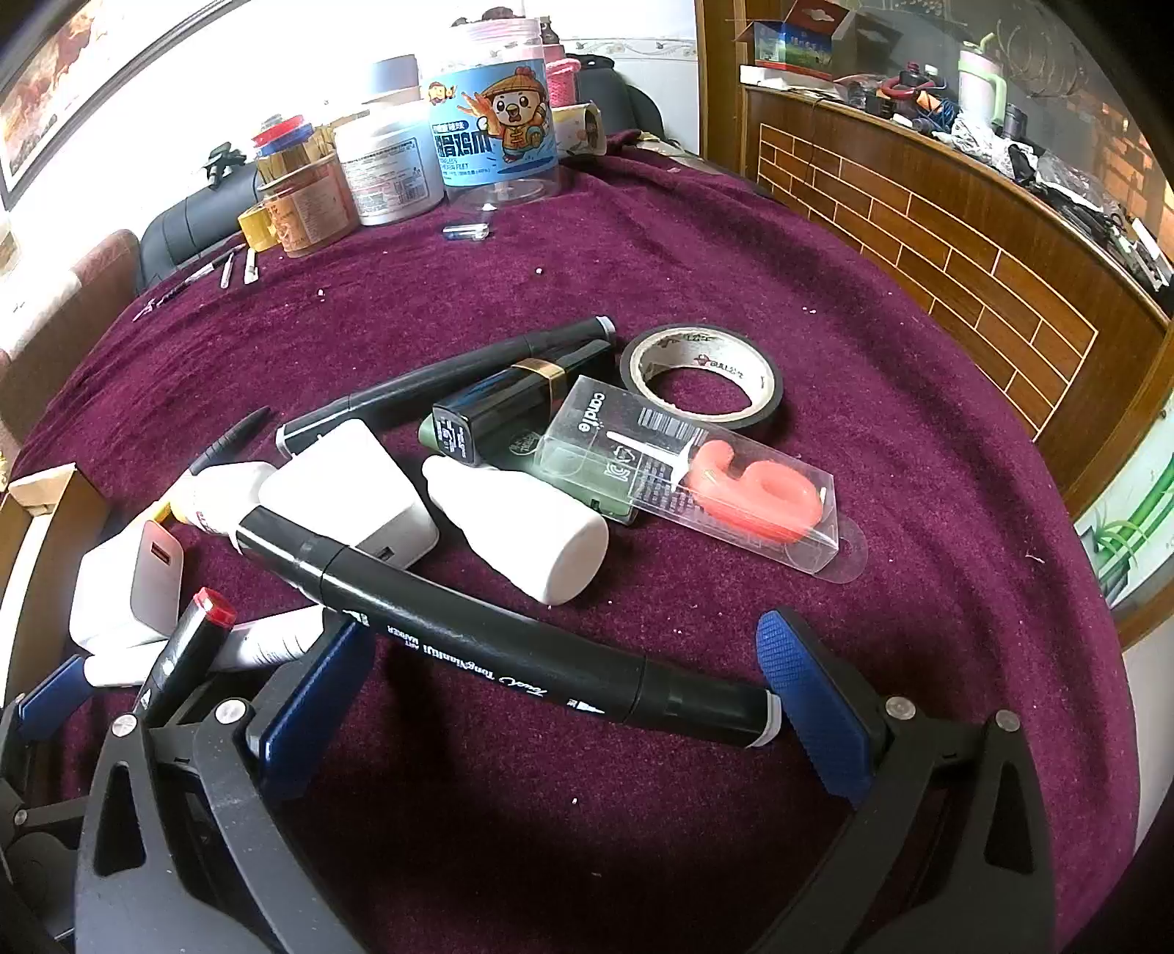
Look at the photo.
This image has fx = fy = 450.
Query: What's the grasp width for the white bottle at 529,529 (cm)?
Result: 2.5 cm.
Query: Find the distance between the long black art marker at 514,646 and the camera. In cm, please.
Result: 9.0 cm.
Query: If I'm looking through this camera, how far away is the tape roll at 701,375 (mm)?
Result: 173 mm.
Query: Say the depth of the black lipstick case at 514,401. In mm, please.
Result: 132 mm.
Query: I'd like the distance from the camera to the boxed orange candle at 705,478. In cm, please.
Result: 12.2 cm.
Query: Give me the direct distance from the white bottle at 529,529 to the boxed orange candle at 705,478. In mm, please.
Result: 51 mm.
